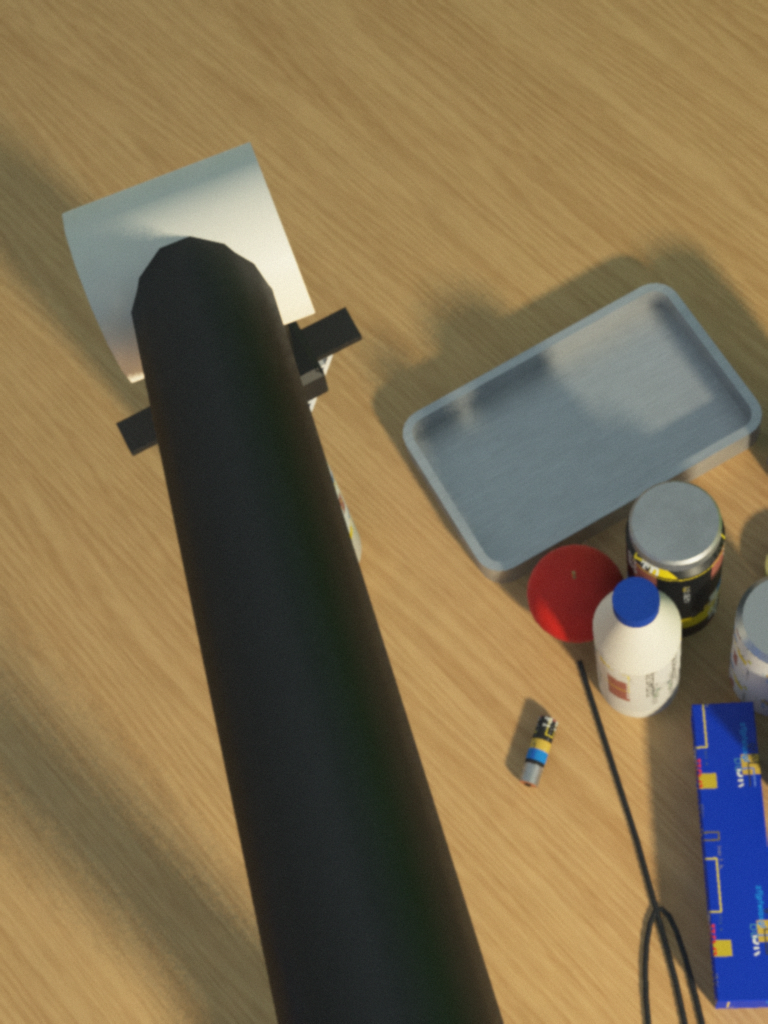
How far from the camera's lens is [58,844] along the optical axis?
1.209m

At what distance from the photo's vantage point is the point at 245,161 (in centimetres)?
67.0

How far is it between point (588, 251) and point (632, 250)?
0.036 m

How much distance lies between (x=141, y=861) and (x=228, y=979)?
0.109m

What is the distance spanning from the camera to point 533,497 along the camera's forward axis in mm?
1257

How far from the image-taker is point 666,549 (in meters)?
1.070

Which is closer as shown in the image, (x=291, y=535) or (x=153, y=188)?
(x=291, y=535)

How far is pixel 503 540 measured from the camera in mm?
1247

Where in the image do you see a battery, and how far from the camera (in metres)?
[538,751], 1.167 metres

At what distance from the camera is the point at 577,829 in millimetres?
1155

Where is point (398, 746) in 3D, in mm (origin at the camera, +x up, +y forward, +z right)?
(-70, 486, 4)

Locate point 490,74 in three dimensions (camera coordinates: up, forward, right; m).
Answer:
(0.381, 1.424, 0.093)

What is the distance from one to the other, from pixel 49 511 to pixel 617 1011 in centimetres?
58.6

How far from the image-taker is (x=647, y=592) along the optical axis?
1.039 m

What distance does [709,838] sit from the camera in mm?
1101

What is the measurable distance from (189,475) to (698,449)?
746mm

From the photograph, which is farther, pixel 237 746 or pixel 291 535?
pixel 291 535

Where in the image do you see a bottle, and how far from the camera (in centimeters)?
(637, 648), 106.2 centimeters

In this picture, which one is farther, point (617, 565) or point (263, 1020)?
point (617, 565)
